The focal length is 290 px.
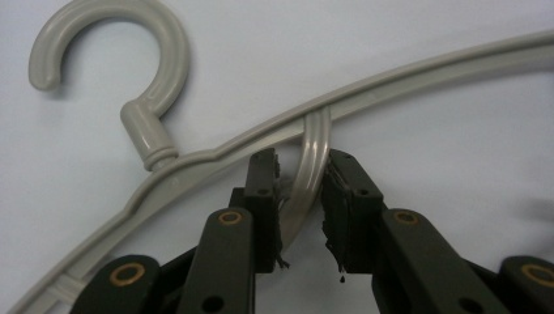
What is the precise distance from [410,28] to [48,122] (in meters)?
0.158

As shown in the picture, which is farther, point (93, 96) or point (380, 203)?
point (93, 96)

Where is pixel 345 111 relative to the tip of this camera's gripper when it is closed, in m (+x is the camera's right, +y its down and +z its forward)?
(0.017, -0.023, -0.006)

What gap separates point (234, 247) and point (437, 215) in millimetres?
87

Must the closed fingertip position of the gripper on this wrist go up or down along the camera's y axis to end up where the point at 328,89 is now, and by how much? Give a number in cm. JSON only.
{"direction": "up", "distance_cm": 3.4}

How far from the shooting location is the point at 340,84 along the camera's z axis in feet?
0.378

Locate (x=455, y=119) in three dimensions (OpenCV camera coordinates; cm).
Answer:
(7.0, -1.4, 11.1)

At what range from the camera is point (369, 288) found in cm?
10.8

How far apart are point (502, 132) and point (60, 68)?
185mm

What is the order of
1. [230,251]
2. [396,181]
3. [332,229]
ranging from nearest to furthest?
[230,251]
[332,229]
[396,181]

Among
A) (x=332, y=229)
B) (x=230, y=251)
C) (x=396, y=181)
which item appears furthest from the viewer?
(x=396, y=181)

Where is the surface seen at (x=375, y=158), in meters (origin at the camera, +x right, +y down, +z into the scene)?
(0.039, 0.001, 0.112)

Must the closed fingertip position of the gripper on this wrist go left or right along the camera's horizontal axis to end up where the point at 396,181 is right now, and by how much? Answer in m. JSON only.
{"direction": "right", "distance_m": 0.038}

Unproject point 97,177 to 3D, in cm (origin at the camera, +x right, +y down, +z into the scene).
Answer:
(-7.6, 0.9, 11.9)

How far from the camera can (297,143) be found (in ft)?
0.346

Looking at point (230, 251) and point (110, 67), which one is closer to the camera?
point (230, 251)

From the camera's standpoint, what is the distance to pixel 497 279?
57 millimetres

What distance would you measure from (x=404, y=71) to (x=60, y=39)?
142 mm

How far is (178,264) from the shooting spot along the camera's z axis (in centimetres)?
6.4

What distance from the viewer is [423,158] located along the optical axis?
0.110m

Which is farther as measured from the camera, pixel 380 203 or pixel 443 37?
pixel 443 37

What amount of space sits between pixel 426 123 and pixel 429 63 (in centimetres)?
2.3

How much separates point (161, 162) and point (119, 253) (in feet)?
0.137

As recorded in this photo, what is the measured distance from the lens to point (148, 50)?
0.122 m

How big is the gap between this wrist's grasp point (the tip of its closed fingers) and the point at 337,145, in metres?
0.019

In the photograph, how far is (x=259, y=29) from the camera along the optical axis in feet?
0.391

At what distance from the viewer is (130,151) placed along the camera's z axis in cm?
11.9
